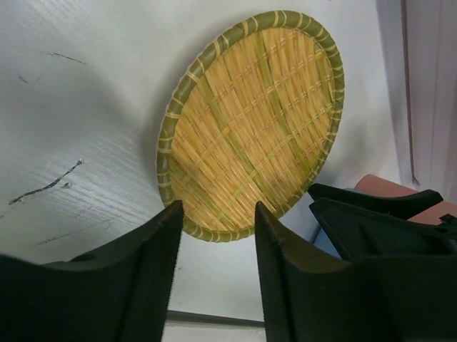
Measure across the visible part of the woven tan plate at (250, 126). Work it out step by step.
Physical size ≈ 17.0 cm
Opposite edges: (190, 234), (309, 17)
Apparent size = √((309 - 190)² + (234 - 17)²) = 247 px
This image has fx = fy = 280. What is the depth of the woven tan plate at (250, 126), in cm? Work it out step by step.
Distance = focal length · physical size / apparent size = 280 · 17.0 / 247 = 19.3 cm
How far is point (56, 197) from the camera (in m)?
0.16
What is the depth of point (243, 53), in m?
0.17
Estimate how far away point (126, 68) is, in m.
0.15
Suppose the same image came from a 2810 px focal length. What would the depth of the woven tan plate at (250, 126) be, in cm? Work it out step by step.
Distance = focal length · physical size / apparent size = 2810 · 17.0 / 247 = 193.4 cm
